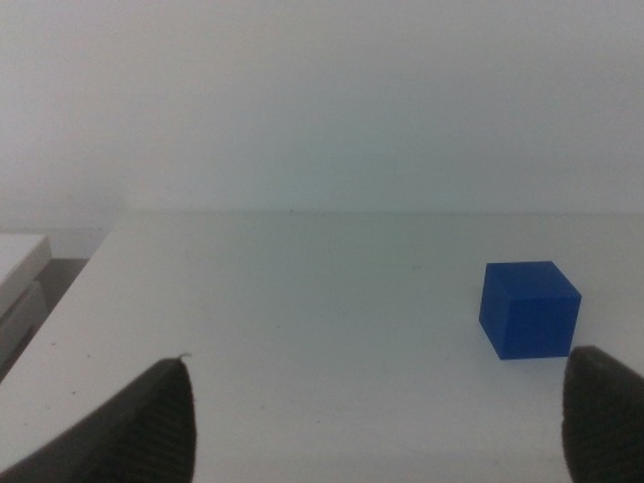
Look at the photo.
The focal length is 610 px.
Is the spot at 62,360 less than 300 mm away from where the picture was taken?
[a] Yes
[b] No
[b]
Is the spot at 493,271 less than 540 mm away from where the picture was taken?
[a] No
[b] Yes
[b]
Is the spot at 224,117 less than 200 mm away from where the picture was taken?
[a] Yes
[b] No
[b]
Is the spot at 313,256 less than 440 mm away from where the picture was taken?
[a] Yes
[b] No
[b]
Is the spot at 635,432 less than 200 mm away from where the picture was taken?
[a] No
[b] Yes
[b]
Is the spot at 412,267 less than 400 mm away from where the picture was taken?
[a] No
[b] Yes
[a]
How far would I have to move to get from the spot at 313,256 to the spot at 493,271 in a straight line?
[a] 99 mm
[b] 185 mm
[c] 648 mm
[d] 346 mm
[b]
